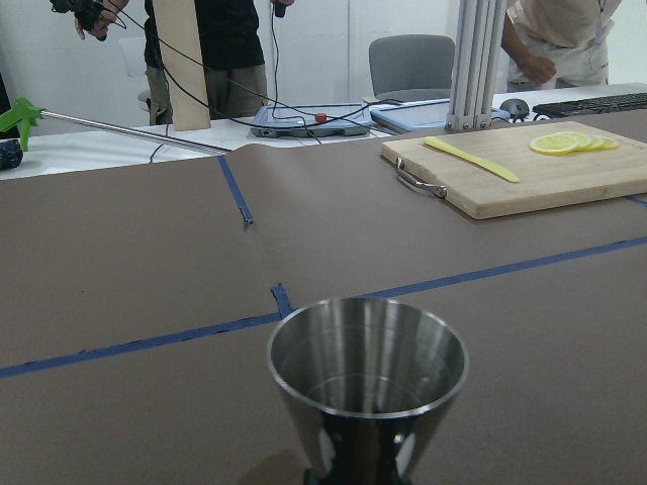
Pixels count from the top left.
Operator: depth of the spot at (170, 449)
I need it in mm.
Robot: 238 mm.
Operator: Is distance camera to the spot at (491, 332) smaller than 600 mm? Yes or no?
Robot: Yes.
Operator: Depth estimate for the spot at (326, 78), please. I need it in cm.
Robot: 261.2 cm.
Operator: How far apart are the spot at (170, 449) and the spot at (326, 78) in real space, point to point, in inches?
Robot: 102.0 in.
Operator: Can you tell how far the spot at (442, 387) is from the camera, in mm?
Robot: 197 mm.
